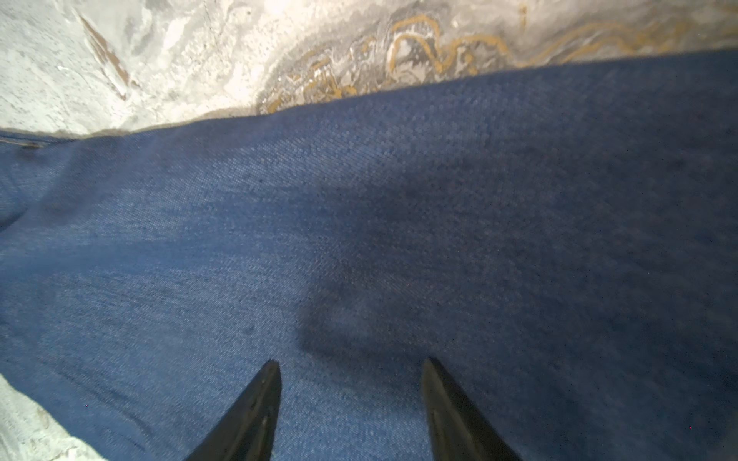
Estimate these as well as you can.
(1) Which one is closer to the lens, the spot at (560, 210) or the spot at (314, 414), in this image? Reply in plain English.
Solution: The closer one is the spot at (560, 210).
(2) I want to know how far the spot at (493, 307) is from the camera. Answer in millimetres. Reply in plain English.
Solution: Maybe 89 mm.
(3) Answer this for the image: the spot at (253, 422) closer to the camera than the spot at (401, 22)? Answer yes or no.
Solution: yes
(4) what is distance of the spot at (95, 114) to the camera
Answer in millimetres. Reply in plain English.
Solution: The camera is 147 mm from the spot at (95, 114).
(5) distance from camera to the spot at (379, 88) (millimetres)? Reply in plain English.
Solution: Close to 98 mm.
